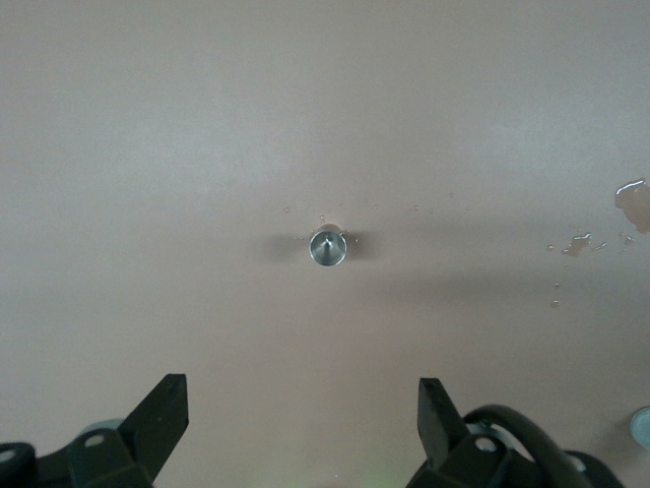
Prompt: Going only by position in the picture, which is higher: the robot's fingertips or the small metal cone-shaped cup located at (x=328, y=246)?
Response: The small metal cone-shaped cup located at (x=328, y=246)

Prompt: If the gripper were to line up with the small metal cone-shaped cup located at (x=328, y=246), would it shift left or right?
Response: Right

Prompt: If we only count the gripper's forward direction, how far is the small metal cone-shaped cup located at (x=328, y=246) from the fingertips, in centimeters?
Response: 43.0 centimeters

